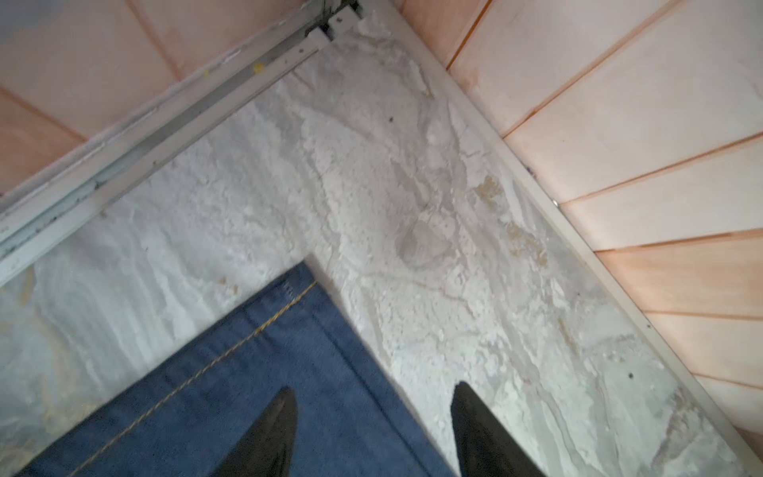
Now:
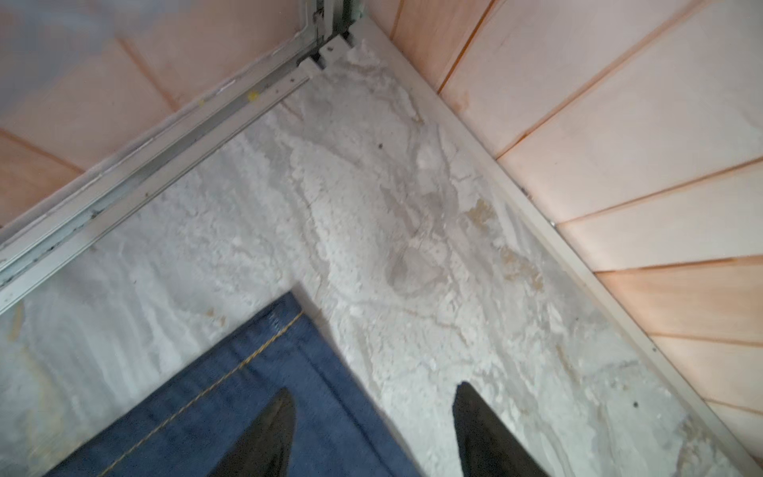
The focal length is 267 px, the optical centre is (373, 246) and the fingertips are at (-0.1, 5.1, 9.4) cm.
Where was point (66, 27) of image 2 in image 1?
out of view
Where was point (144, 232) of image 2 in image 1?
[155, 199]
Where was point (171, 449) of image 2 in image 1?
[189, 412]
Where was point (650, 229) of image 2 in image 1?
[651, 207]
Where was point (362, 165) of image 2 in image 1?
[372, 138]
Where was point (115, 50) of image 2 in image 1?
[122, 9]
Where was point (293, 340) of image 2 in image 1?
[307, 309]
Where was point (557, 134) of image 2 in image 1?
[564, 111]
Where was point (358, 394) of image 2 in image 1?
[370, 362]
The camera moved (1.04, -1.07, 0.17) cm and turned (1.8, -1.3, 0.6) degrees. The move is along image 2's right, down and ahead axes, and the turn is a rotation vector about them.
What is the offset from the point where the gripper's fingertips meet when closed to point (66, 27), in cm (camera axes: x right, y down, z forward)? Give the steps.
Same point in image 1: out of view, so can't triangulate
Estimated depth ≈ 12.4 cm
Right of the camera ≈ -14.3 cm
Down from the camera ≈ -9.5 cm
From the fingertips = (right, down, depth) − fingertips = (-14.3, -9.5, 12.4) − (-0.1, 5.1, 9.4) = (-14.2, -14.6, 3.0) cm
If I closed now, would that point be between the fingertips? no
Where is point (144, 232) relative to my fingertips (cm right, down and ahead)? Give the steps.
Same point in image 1: (155, 199)
Lens distortion: small
With the camera's turn undone = (155, 199) rotated by (-1.8, 1.3, -0.6) degrees = (166, 211)
Disparity in x = 166 − 144 = 22 px
Pixels from centre = 166 − 373 = -207 px
Depth = (focal length × move right − pixels from centre × move ahead) / disparity = (267 × 1.04 − (-207) × 0.17) / 22 = (277.68 − (-35.19)) / 22 = 312.87 / 22 = 14.2 cm
Right of the camera = (x − centre x) × depth / focal length = (144 − 373) × 14.2 / 267 = -12.2 cm
Down from the camera = (y − centre y) × depth / focal length = (232 − 246) × 14.2 / 267 = -0.7 cm
From the fingertips = (right, down, depth) − fingertips = (-12.2, -0.7, 14.2) − (-0.1, 5.1, 9.4) = (-12.1, -5.8, 4.8) cm
If I closed now, would that point be between the fingertips? no
